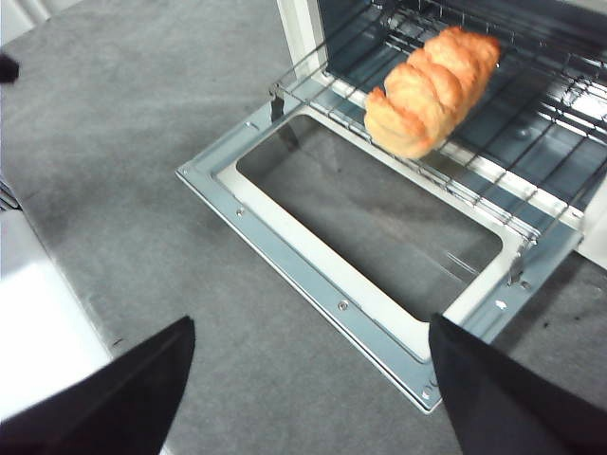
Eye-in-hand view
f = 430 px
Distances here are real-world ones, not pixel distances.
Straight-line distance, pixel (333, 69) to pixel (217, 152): 14 cm.
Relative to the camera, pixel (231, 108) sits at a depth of 50 cm.
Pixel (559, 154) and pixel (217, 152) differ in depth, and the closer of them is pixel (559, 154).
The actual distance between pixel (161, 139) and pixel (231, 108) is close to 9 cm.
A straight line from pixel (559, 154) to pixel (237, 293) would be 30 cm long.
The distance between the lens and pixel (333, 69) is 42 cm.
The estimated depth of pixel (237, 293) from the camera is 37 cm.
